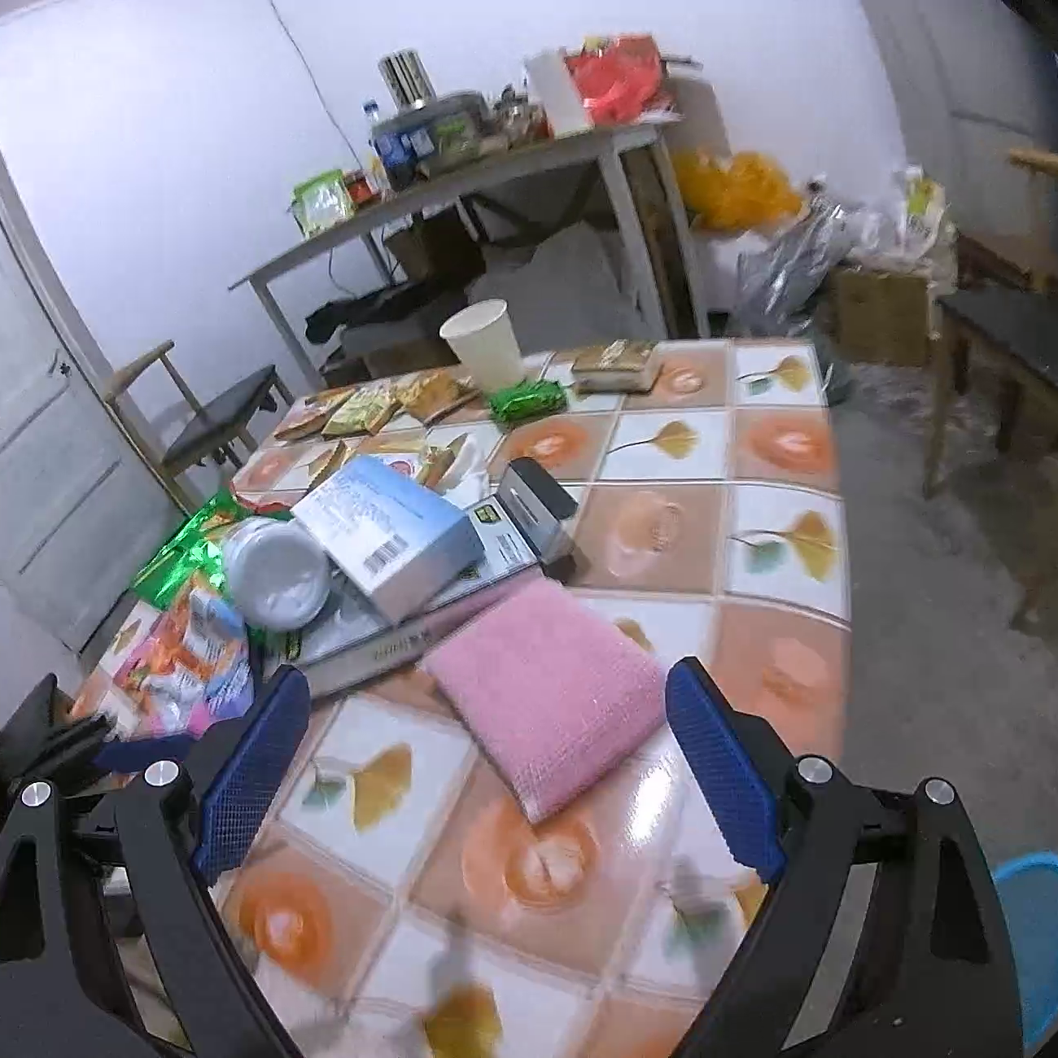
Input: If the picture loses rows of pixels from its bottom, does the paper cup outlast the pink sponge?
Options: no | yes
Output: yes
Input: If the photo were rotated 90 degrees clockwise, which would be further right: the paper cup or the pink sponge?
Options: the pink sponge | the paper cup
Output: the paper cup
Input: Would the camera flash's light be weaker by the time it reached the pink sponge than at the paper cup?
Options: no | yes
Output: no
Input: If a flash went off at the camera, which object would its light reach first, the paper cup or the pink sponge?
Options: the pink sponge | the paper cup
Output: the pink sponge
